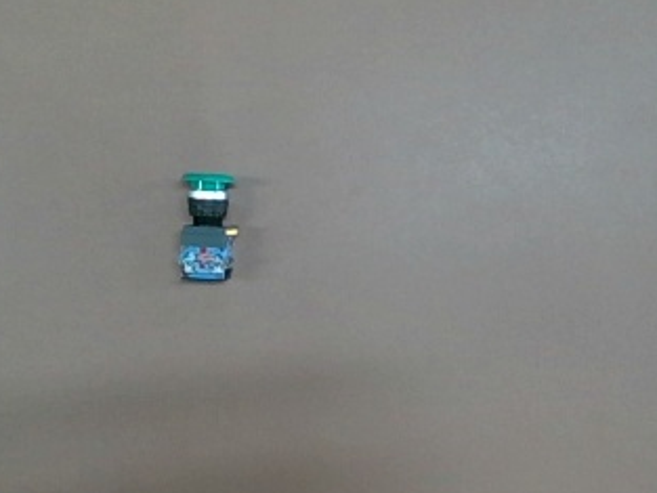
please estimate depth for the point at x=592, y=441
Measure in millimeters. I'd say 619 mm.
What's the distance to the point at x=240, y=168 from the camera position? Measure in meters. Somewhere near 0.634 m.
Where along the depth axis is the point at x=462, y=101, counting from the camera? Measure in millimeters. About 623 mm.
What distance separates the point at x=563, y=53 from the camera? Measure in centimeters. I'd estimate 61.8 cm.
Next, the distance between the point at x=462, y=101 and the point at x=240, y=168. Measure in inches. They're about 6.9 in apart.
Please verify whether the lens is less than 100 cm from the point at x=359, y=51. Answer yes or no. Yes.
